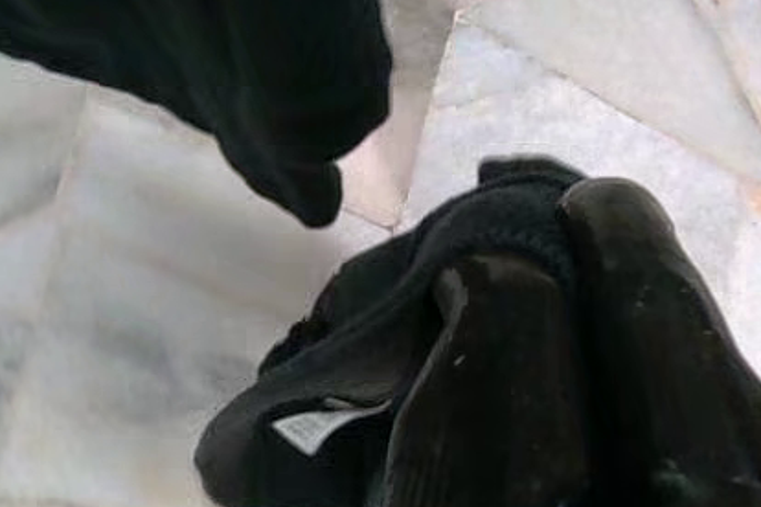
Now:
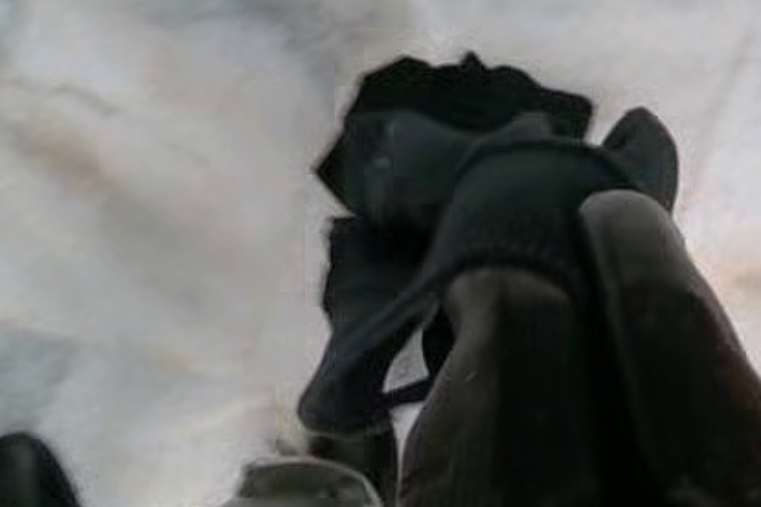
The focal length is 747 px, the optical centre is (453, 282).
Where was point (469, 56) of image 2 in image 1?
hidden
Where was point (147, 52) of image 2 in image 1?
[126, 454]
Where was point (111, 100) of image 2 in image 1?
out of view
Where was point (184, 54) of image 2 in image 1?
[164, 451]
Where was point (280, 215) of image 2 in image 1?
out of view
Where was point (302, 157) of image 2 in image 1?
out of view
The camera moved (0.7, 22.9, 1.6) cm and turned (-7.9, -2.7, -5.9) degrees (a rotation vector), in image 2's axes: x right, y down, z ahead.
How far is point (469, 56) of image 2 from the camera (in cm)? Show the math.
In image 1: hidden, so can't triangulate
Estimated depth ≈ 65.6 cm
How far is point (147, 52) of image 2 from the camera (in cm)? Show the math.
In image 1: (126, 454)
Lens distortion: small
Corrected for the turn = (126, 454) rotated by (7.9, 2.7, 5.9) degrees = (163, 315)
Disparity in y = 315 - 52 = 263 px
Pixels from centre = 315 - 282 = 33 px
Depth = (focal length × move down - pixels from centre × move ahead) / disparity = (747 × 22.9 - 33 × 1.6) / 263 = (17106.3 - 52.8) / 263 = 17053.5 / 263 = 64.8 cm
